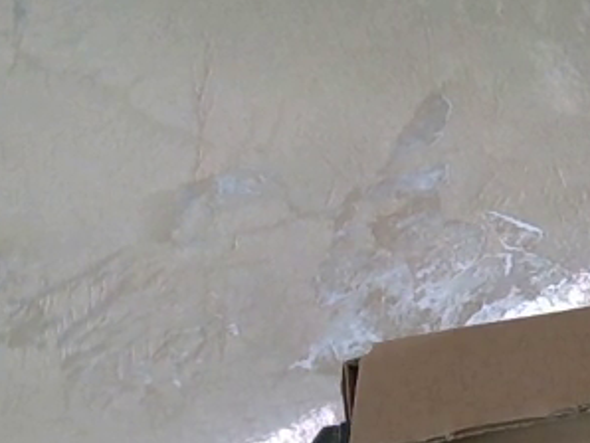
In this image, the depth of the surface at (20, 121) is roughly 0.351 m.
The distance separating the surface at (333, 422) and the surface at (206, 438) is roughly 0.050 m.
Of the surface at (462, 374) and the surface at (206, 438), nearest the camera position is the surface at (462, 374).
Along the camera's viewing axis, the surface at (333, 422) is 0.279 m out.
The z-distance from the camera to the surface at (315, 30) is 0.321 m.
